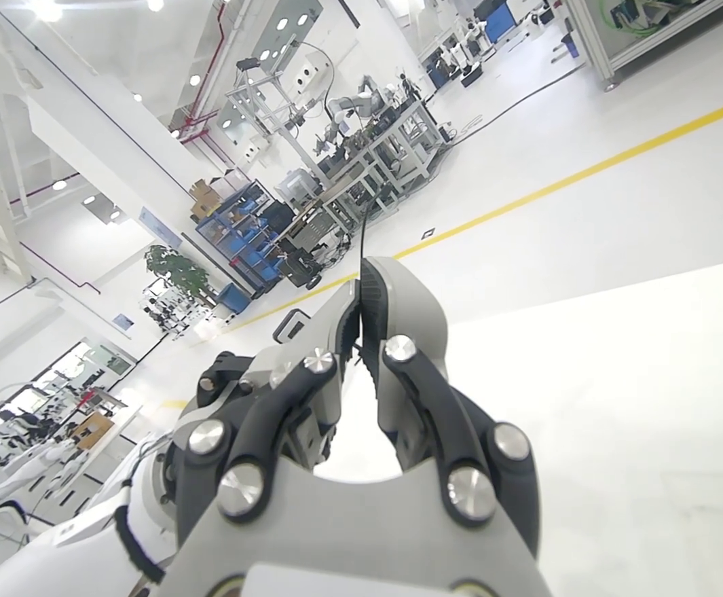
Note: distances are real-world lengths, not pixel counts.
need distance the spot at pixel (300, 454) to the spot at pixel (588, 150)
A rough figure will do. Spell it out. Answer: Two hundred fifty-three centimetres
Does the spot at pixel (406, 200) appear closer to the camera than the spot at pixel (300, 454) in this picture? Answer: No
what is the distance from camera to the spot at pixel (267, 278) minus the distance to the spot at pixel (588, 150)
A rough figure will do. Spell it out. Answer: Three hundred twenty-five centimetres
